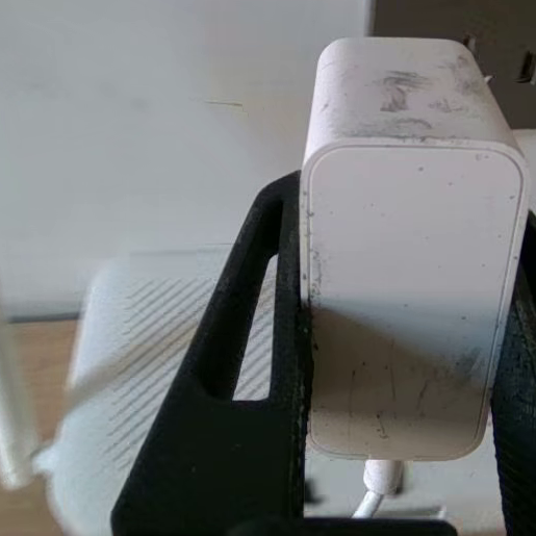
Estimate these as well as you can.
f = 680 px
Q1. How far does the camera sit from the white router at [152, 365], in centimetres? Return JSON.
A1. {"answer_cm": 27.7}

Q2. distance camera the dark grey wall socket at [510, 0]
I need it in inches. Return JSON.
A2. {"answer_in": 9.4}

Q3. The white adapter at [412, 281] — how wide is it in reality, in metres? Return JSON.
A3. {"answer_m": 0.030}

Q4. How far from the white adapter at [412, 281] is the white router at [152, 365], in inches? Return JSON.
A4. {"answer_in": 8.1}

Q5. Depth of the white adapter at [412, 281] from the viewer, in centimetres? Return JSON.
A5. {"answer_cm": 9.5}

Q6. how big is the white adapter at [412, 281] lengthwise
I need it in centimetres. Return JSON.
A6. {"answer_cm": 7.2}

